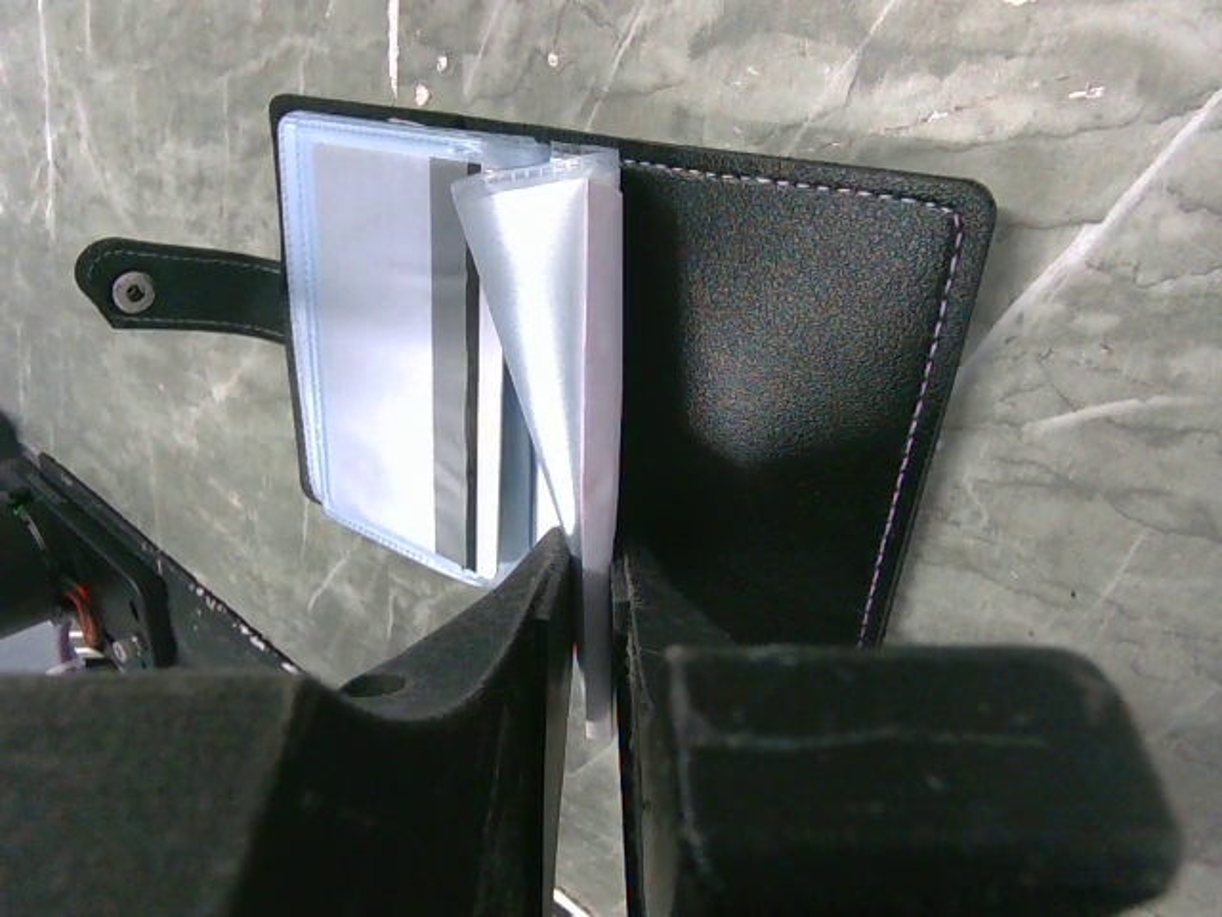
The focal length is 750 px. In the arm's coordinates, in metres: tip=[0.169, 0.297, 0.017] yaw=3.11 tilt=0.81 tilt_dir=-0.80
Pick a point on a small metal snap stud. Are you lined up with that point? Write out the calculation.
Small metal snap stud: at (134, 295)
Where the gripper would land if it went straight down: (632, 524)
Error right in the picture ~ -0.076 m
Error up in the picture ~ 0.047 m
Picture right, in the arm's axes = (cos(yaw), sin(yaw)) = (cos(3.11), sin(3.11)) = (-1.000, 0.032)
Picture up, in the arm's axes = (-sin(yaw), cos(yaw)) = (-0.032, -1.000)
Move = error right * picture right + error up * picture up = -0.076 * (-1.000, 0.032) + 0.047 * (-0.032, -1.000) = (0.074, -0.049) m
Target = tip + move = (0.169, 0.297) + (0.074, -0.049) = (0.243, 0.248) m
Distance to move = sqrt(0.074**2 + (-0.049)**2) = 0.089 m
Lined up (within 0.02 m)? 0.089 >= 0.02, so no
